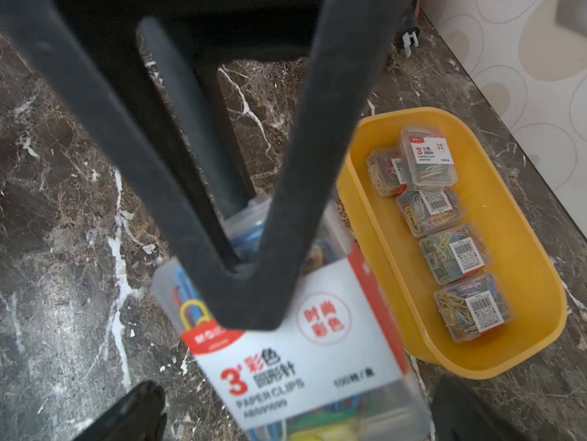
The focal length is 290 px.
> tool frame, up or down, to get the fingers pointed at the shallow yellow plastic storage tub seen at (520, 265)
down
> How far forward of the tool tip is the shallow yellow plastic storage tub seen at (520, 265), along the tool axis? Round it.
19 centimetres
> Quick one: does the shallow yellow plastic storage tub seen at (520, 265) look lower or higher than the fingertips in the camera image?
higher
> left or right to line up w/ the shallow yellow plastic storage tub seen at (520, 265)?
right
